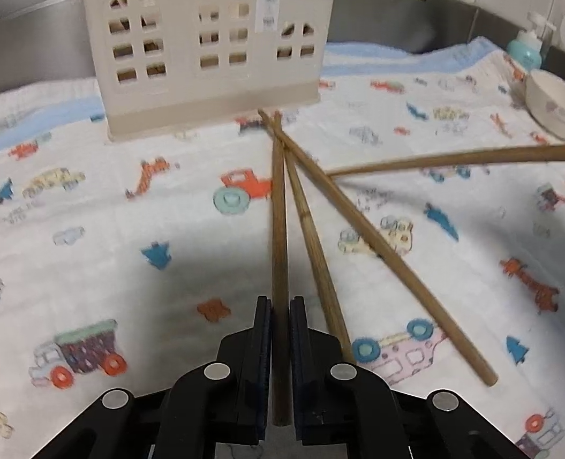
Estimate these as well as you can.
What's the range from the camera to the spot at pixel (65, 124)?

About 24.3 centimetres from the camera.

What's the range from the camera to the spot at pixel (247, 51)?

About 22.1 centimetres from the camera.

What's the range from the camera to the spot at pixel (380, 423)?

About 6.1 centimetres from the camera.

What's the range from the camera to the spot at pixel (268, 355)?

About 9.5 centimetres from the camera.

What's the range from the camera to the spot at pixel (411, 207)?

About 20.6 centimetres from the camera.

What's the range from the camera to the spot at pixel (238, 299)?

About 15.4 centimetres from the camera.

